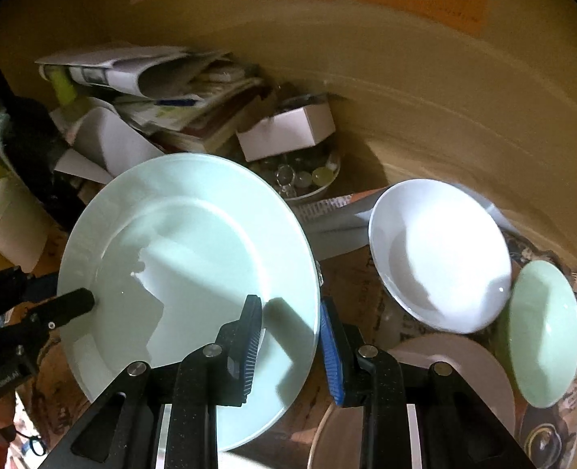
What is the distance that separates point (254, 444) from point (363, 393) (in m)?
0.151

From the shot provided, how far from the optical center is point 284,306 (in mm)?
124

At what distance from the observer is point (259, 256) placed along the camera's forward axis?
13.7 cm

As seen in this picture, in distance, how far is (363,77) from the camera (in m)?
0.207

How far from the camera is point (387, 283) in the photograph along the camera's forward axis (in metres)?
0.194

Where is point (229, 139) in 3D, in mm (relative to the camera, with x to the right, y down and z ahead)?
(-56, -91, 222)

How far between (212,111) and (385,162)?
0.201m

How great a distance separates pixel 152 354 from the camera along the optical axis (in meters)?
0.124

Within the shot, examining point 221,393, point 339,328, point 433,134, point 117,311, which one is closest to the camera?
point 221,393

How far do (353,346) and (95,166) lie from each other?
0.834 ft

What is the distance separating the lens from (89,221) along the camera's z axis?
14.0cm

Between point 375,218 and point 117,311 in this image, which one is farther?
point 375,218

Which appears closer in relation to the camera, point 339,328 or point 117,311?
point 339,328

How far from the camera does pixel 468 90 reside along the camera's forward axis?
6.19 inches

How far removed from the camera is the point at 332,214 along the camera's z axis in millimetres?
243

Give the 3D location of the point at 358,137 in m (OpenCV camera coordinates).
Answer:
(0.080, -0.113, 0.266)

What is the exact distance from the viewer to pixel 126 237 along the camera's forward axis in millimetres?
152

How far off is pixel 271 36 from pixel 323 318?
272 millimetres

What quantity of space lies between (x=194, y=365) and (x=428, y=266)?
23.8 cm

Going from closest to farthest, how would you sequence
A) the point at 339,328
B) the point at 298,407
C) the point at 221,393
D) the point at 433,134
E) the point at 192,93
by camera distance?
the point at 221,393
the point at 339,328
the point at 298,407
the point at 192,93
the point at 433,134

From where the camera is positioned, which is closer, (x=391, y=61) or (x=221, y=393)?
(x=221, y=393)

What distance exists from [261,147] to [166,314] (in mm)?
179

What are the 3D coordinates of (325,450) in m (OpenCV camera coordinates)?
(0.022, 0.125, 0.104)
